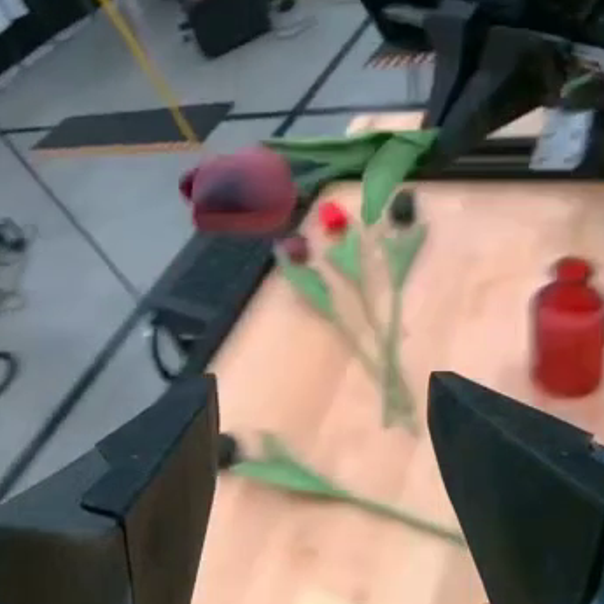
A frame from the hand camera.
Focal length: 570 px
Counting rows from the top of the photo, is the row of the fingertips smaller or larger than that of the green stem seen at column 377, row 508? smaller
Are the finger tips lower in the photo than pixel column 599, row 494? no
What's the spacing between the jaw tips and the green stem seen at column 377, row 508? about 15.6 in
